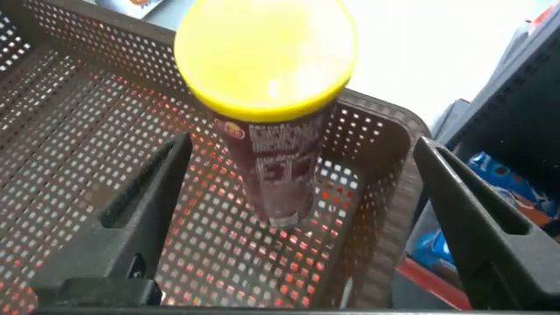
Which of point x=20, y=16 and point x=549, y=150 is at the greater distance from the camera?
[a] point x=549, y=150
[b] point x=20, y=16

[a] point x=549, y=150

Point x=275, y=248 closer than 400 millimetres to the lens?
[a] No
[b] Yes

[b] Yes

Does point x=288, y=275 sit beyond the 700 millimetres mark from the camera?
[a] No
[b] Yes

[a] No

Between point x=288, y=275 and point x=365, y=155, what's the distance?
[a] 580 millimetres
[b] 1177 millimetres
[c] 286 millimetres
[d] 141 millimetres

[d] 141 millimetres

Check whether point x=186, y=290 lies at a greater depth than point x=98, y=178.
[a] No
[b] Yes

[a] No

What's the camera depth reading for point x=365, y=155?
[a] 526 millimetres
[b] 289 millimetres

[b] 289 millimetres

